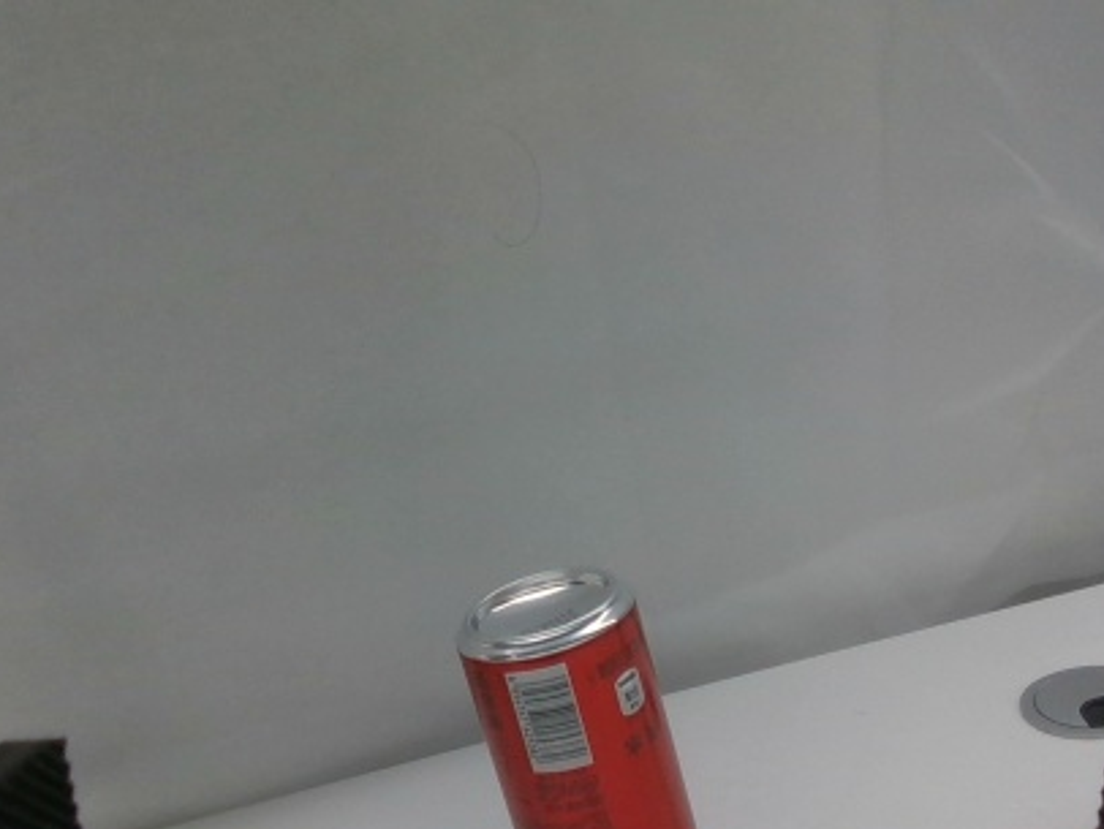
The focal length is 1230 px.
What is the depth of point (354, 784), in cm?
59.7
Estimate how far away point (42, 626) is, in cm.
58.5
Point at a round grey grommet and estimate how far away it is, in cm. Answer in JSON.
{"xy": [1086, 697], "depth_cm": 50.0}
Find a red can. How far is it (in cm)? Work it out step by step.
Location: (556, 650)
Opposite edges: (509, 810), (676, 761)
Size in the image = sqrt((676 - 509)**2 + (810 - 761)**2) = 174 px
Actual size ~ 5.1 cm
Depth = focal length * actual size / size in the image = 1230 * 5.1 / 174 = 36.1 cm
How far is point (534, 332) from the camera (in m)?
0.572
